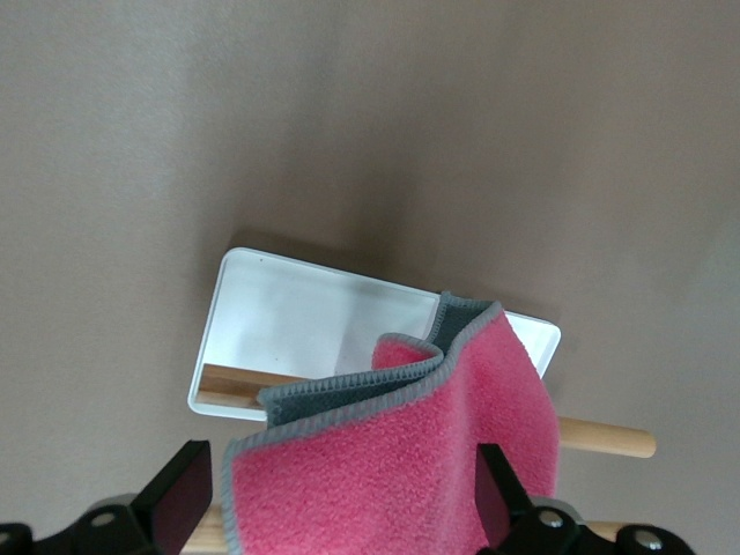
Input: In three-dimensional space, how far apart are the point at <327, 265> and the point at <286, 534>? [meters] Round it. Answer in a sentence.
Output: The straight-line distance between the point at <327, 265> and the point at <286, 534> is 0.16m.
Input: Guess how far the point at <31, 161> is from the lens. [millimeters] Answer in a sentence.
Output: The point at <31, 161> is at a depth of 211mm.
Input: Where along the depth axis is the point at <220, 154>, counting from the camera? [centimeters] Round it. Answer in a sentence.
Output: In camera coordinates, the point at <220, 154> has a depth of 23cm.
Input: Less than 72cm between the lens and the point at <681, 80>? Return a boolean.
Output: true
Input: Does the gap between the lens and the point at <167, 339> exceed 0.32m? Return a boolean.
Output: false
